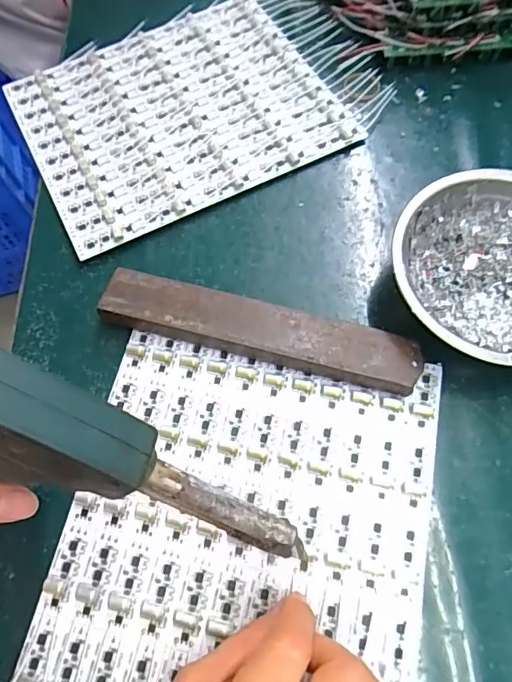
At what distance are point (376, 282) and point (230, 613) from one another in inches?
8.55

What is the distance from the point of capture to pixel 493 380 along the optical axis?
0.305 metres

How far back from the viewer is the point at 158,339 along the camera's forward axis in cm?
32.2

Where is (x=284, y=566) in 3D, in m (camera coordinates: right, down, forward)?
(0.016, 0.123, 0.270)

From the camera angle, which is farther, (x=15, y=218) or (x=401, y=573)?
(x=15, y=218)

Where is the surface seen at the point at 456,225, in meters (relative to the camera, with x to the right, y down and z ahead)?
(0.131, -0.076, 0.329)

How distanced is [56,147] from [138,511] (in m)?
0.289

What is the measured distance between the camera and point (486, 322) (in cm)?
30.6

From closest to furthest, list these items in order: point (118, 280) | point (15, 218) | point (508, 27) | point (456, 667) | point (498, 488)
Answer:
point (456, 667)
point (498, 488)
point (118, 280)
point (508, 27)
point (15, 218)

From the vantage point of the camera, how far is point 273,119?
1.253 ft

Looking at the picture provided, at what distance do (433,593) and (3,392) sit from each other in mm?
233

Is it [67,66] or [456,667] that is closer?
[456,667]

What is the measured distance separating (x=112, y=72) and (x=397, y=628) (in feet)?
1.485

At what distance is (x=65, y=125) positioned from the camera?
0.399 meters

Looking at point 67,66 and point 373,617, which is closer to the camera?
point 373,617

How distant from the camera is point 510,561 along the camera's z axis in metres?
0.267

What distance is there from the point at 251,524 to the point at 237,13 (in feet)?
1.366

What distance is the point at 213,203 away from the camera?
1.194 ft

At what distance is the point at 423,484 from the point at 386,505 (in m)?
0.025

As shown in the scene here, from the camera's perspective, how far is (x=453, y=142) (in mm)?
370

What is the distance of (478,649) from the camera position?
0.829 ft

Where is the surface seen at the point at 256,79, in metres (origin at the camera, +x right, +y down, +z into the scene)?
(0.000, -0.209, 0.400)

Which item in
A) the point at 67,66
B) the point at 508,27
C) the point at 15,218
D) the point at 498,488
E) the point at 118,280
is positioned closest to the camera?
the point at 498,488
